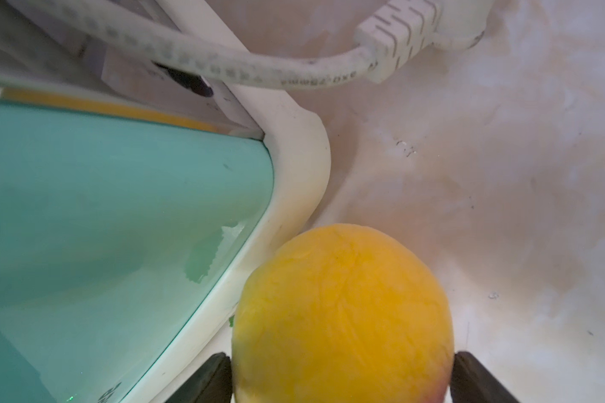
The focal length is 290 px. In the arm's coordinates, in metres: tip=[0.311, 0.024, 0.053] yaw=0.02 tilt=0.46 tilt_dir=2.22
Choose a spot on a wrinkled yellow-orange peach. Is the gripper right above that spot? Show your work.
Wrinkled yellow-orange peach: at (344, 328)
Going straight down, the gripper lands at: (337, 371)
Gap right in the picture ~ 0.006 m
Gap up in the picture ~ 0.022 m
Picture right, in the arm's axes = (cos(yaw), sin(yaw)) = (cos(0.02), sin(0.02)) = (1.000, 0.020)
Picture up, in the arm's axes = (-sin(yaw), cos(yaw)) = (-0.020, 1.000)
Move = gap right * picture right + gap up * picture up = 0.006 * (1.000, 0.020) + 0.022 * (-0.020, 1.000) = (0.006, 0.022) m
Target = tip + move = (0.311, 0.024) + (0.006, 0.022) = (0.317, 0.046) m
Length of the move = sqrt(0.006**2 + 0.022**2) = 0.023 m
Lined up (within 0.02 m)? 0.023 >= 0.02, so no
